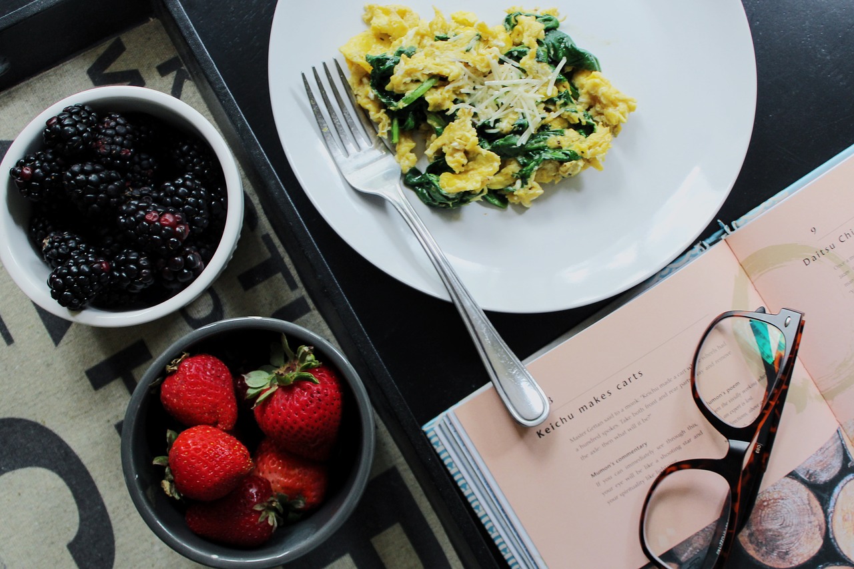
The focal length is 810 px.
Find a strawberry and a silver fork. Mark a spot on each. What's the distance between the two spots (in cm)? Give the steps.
Strawberry: at (297, 401), depth ≈ 35.4 cm
Silver fork: at (387, 184), depth ≈ 37.6 cm
Gap across the image ≈ 10.5 cm
Depth gap = 37.6 - 35.4 = 2.2 cm
Distance = sqrt(gap across the image^2 + depth gap^2) = sqrt(10.5^2 + 2.2^2) = 10.7 cm
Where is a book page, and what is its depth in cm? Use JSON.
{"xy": [626, 417], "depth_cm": 38.2}
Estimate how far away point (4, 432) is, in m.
0.415
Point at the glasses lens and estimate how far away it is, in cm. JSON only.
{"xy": [738, 367], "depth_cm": 38.9}
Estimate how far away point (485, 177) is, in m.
0.379
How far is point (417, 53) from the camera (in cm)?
37.9
